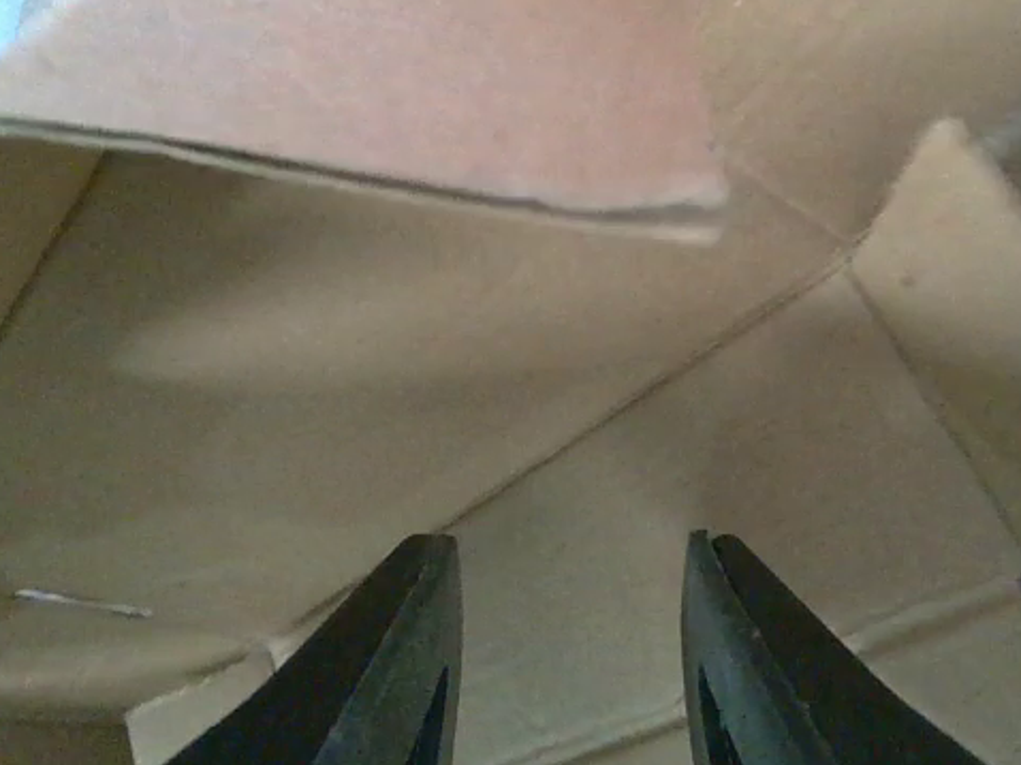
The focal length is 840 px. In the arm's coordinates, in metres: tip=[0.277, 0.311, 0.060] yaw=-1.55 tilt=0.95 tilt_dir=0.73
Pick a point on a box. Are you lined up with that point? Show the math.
Box: at (864, 432)
Going straight down, the gripper lands at: (767, 556)
Gap right in the picture ~ 0.016 m
Gap up in the picture ~ 0.018 m
Picture right, in the arm's axes = (cos(yaw), sin(yaw)) = (cos(-1.55), sin(-1.55)) = (0.021, -1.000)
Picture up, in the arm's axes = (-sin(yaw), cos(yaw)) = (1.000, 0.021)
Move = gap right * picture right + gap up * picture up = 0.016 * (0.021, -1.000) + 0.018 * (1.000, 0.021) = (0.018, -0.016) m
Target = tip + move = (0.277, 0.311) + (0.018, -0.016) = (0.295, 0.295) m
Distance to move = sqrt(0.018**2 + (-0.016)**2) = 0.024 m
Lined up (within 0.02 m)? 0.024 >= 0.02, so no
